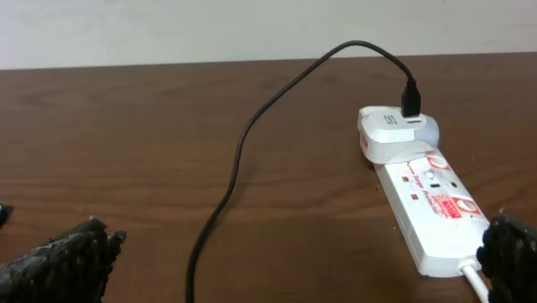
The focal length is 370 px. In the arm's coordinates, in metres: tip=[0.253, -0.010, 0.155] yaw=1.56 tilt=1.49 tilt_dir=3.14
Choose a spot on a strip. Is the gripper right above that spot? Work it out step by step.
Strip: at (429, 205)
Going straight down, the gripper lands: below the picture
Gap right in the picture ≈ 0.107 m
Gap up in the picture ≈ 0.163 m
Picture right, in the arm's axes = (cos(yaw), sin(yaw)) = (cos(1.56), sin(1.56)) = (0.011, 1.000)
Picture up, in the arm's axes = (-sin(yaw), cos(yaw)) = (-1.000, 0.011)
Move = gap right × picture right + gap up × picture up = 0.107 × (0.011, 1.000) + 0.163 × (-1.000, 0.011) = (-0.162, 0.109) m
New position = tip + move = (0.253, -0.010) + (-0.162, 0.109) = (0.091, 0.099) m
Distance to move = √((-0.162)² + 0.109²) = 0.195 m
Lined up (within 0.02 m)? 0.195 ≥ 0.02, so no
